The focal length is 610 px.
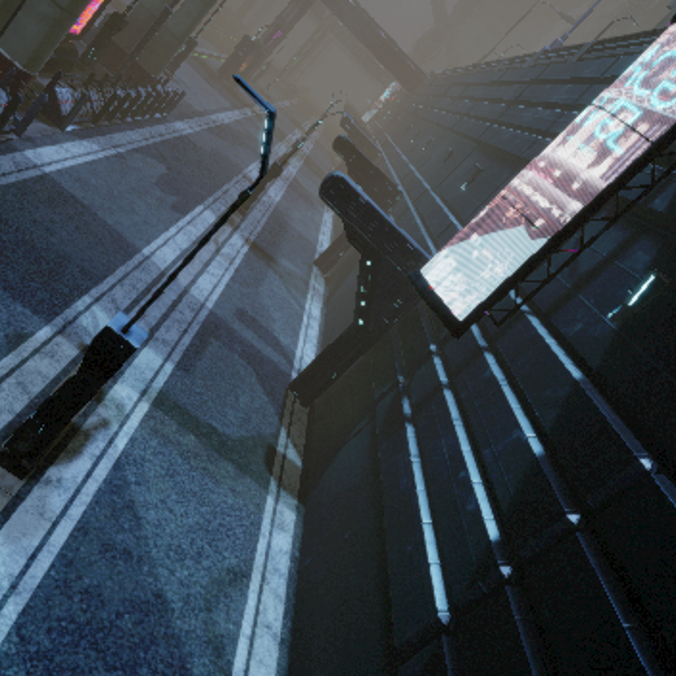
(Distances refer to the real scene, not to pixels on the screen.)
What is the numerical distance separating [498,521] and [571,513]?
1223 millimetres

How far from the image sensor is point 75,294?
39.5ft

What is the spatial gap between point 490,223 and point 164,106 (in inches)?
665

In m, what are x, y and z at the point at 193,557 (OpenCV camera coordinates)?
(-2.14, 3.26, 9.40)

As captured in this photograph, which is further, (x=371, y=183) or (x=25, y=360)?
(x=371, y=183)

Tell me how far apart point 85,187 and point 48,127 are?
255 cm

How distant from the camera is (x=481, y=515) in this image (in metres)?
7.62

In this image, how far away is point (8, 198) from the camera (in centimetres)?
1273

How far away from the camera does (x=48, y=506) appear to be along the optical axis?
8.20m

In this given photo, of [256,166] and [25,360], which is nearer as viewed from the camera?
[25,360]

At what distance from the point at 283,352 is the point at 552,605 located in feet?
40.4

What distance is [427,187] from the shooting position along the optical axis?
23.1m

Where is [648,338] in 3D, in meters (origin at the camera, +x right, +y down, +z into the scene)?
(3.94, 0.00, 7.67)

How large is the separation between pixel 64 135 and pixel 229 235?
618cm

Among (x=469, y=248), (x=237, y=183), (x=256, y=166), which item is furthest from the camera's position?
(x=256, y=166)

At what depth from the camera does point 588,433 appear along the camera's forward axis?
278 inches

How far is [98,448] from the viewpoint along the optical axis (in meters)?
9.58

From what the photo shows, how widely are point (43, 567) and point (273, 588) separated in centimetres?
388

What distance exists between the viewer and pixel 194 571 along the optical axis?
9.24 meters

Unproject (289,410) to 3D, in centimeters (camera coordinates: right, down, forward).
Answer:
(-117, 173, 1519)

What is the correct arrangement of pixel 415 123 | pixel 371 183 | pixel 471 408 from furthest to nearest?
pixel 415 123 → pixel 371 183 → pixel 471 408

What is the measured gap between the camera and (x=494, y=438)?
27.8 ft

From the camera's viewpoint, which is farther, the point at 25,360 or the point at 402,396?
the point at 402,396
